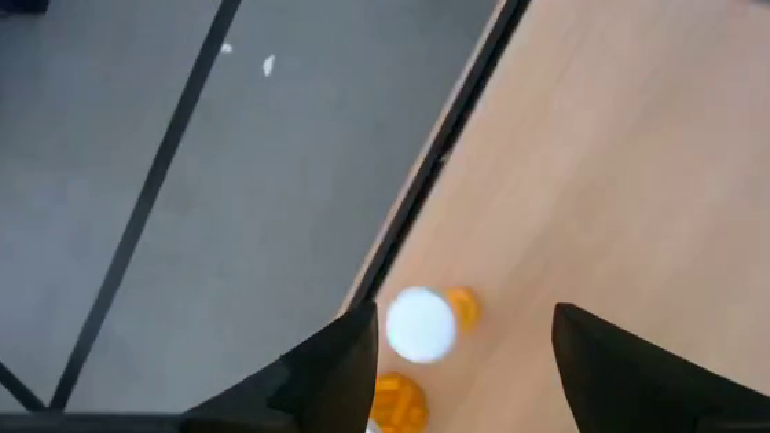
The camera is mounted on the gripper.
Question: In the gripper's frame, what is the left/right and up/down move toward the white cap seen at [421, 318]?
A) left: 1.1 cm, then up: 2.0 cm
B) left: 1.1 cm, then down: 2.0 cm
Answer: B)

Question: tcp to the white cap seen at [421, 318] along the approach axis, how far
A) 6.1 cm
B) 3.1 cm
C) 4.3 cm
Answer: C)

